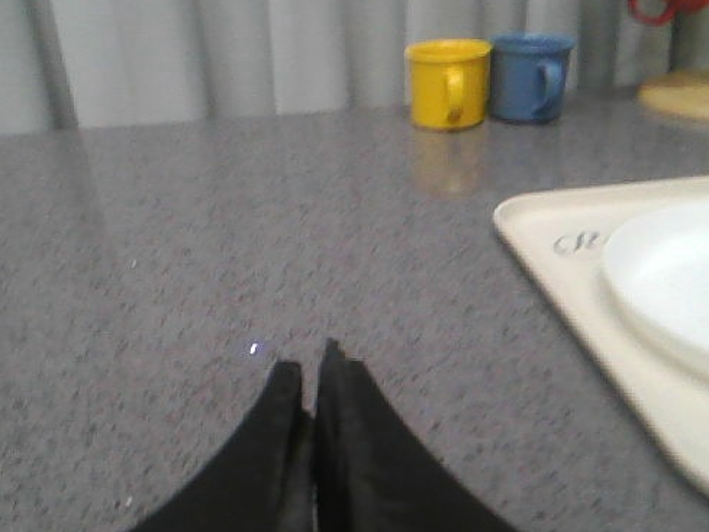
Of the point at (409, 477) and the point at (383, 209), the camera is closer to the point at (409, 477).
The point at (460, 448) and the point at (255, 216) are 10.0 inches apart.
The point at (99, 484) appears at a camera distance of 10.5 inches.
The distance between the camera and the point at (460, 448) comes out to 10.9 inches.
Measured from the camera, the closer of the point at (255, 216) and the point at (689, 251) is the point at (689, 251).
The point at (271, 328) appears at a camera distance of 14.0 inches.
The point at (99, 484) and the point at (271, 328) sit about 4.6 inches from each other.
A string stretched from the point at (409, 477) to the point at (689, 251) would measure 14.3 inches.
